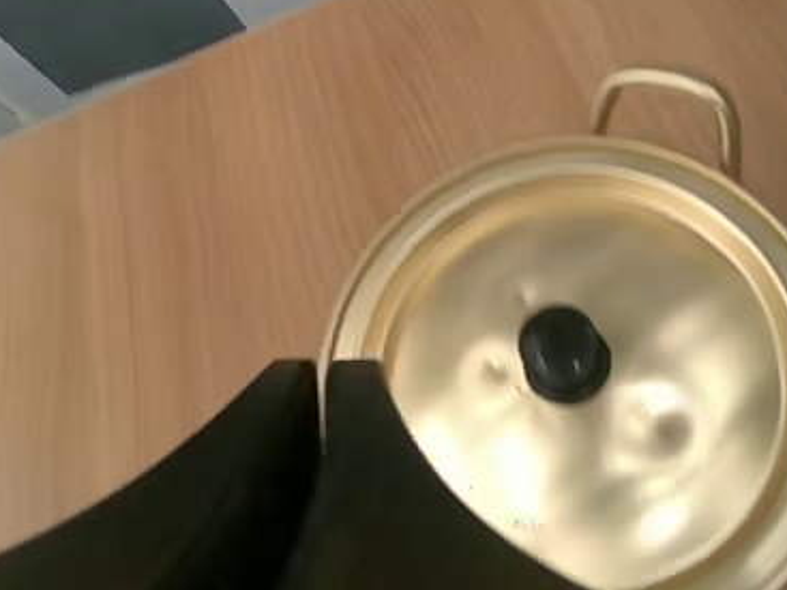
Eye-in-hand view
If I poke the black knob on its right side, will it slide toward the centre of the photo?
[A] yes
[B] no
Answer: A
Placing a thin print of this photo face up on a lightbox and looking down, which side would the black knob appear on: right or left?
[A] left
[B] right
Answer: B
